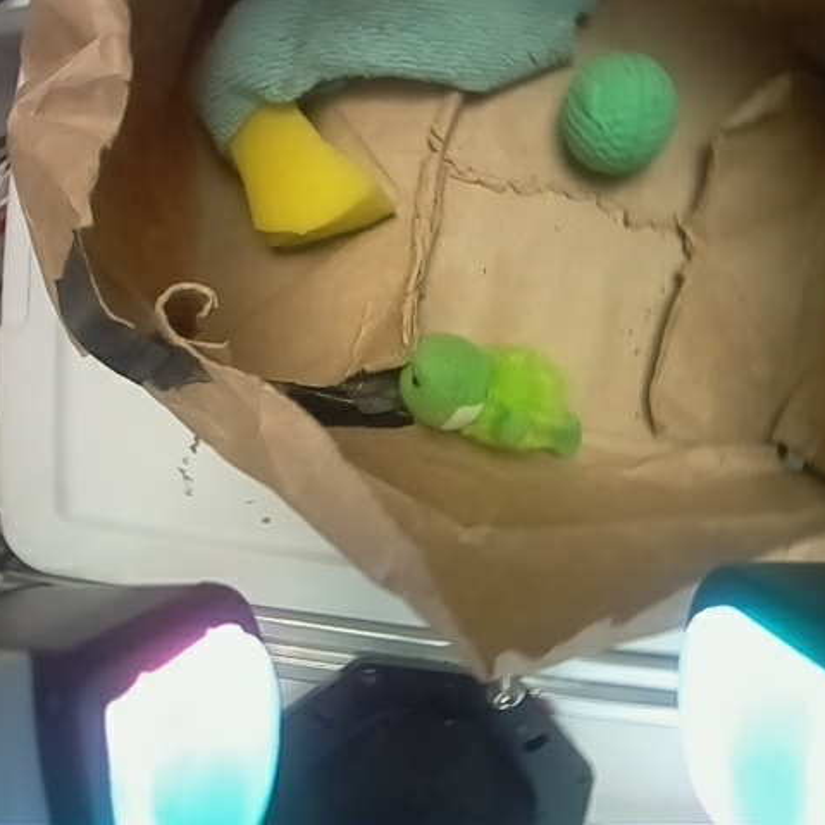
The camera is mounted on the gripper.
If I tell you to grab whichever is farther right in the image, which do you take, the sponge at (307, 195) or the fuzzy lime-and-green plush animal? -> the fuzzy lime-and-green plush animal
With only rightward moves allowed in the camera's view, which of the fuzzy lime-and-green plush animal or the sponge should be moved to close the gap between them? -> the sponge
